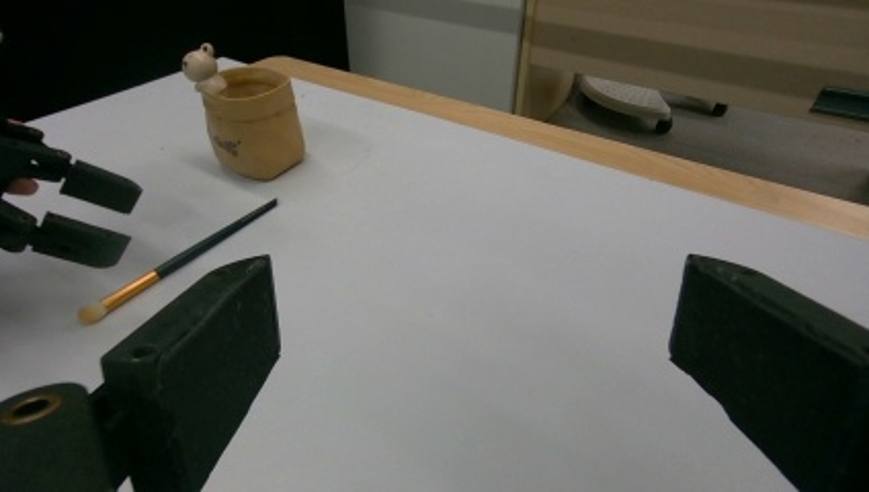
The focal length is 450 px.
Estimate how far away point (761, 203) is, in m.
0.399
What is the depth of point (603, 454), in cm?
21.2
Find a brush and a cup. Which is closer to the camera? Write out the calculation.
Brush: pixel (185, 255), depth ≈ 31.4 cm
Cup: pixel (251, 124), depth ≈ 36.0 cm
Depths: 31.4 < 36.0
Answer: brush
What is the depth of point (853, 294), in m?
0.289
